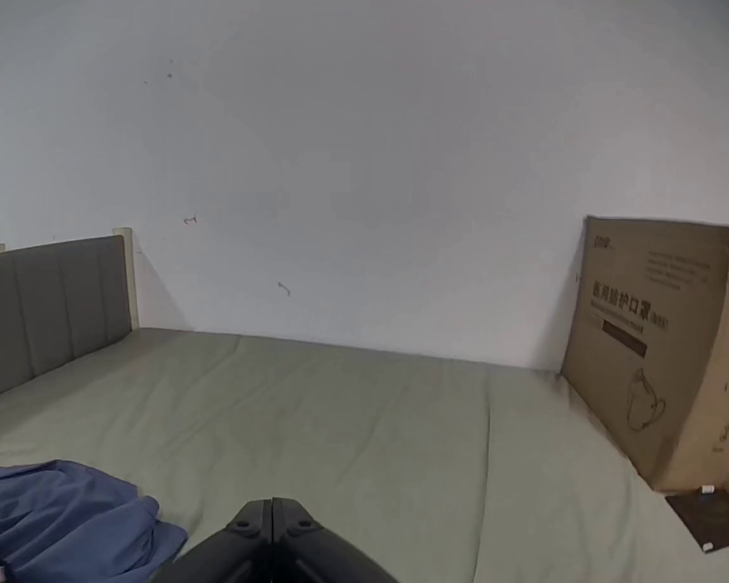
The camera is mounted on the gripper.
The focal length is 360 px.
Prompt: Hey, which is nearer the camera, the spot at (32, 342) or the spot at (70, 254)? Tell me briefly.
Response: Should be the spot at (32, 342).

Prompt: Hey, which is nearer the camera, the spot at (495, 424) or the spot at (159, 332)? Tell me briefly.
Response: Should be the spot at (495, 424).

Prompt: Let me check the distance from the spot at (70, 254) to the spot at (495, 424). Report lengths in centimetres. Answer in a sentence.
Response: It comes to 119.4cm.

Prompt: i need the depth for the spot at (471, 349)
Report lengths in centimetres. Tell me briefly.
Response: About 109.8cm from the camera.

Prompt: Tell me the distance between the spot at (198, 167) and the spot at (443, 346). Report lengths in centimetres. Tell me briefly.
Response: approx 96.3cm

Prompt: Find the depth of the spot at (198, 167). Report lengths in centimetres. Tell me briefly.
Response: 106.8cm from the camera.

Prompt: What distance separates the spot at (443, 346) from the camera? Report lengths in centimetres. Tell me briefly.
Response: Roughly 110.3cm.

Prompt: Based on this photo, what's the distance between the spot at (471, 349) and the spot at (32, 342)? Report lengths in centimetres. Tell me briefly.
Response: Just about 127.2cm.

